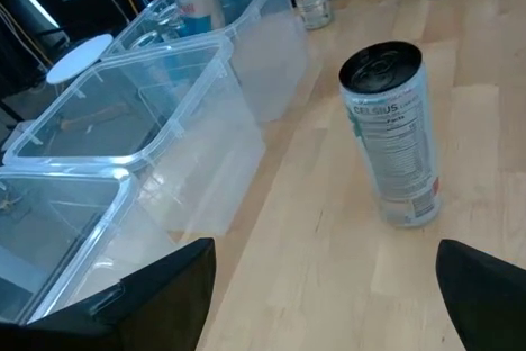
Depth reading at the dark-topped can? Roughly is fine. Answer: ~0.25m.
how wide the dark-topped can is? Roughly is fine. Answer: ~0.05m.
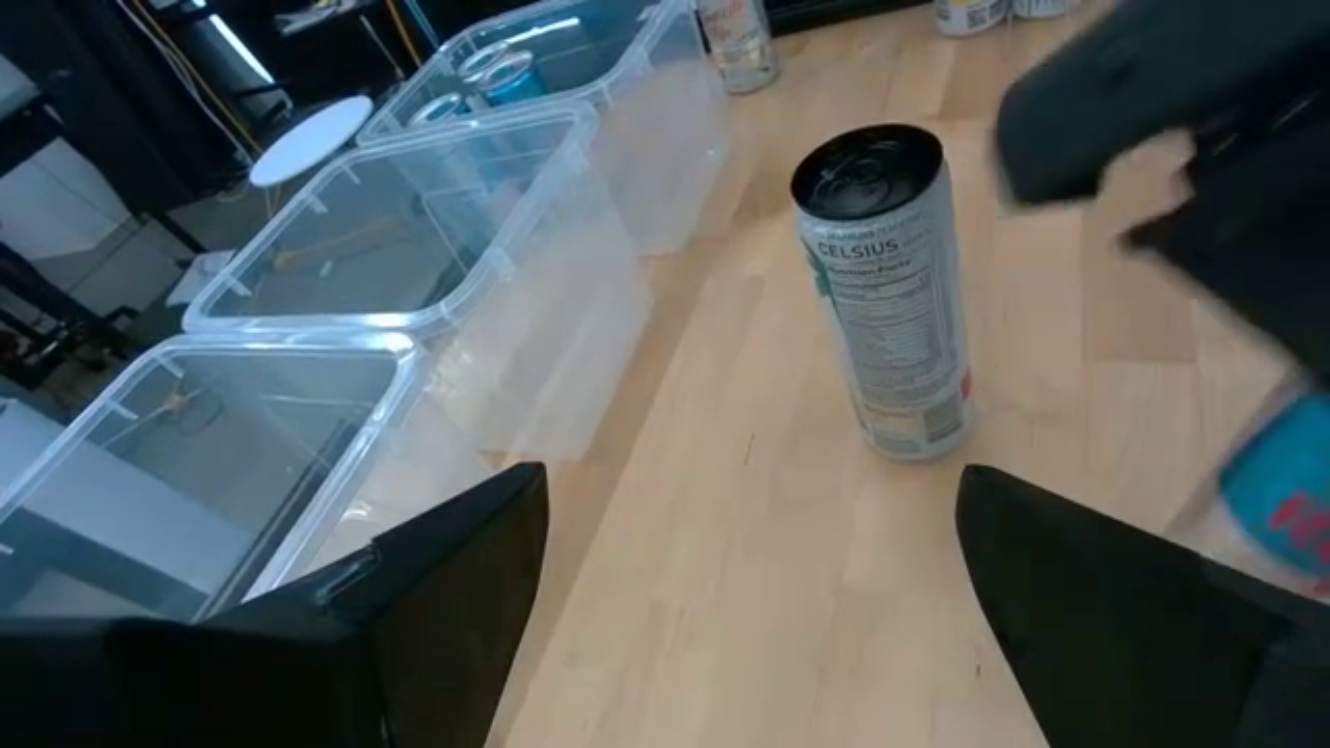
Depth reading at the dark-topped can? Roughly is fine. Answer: ~0.25m.
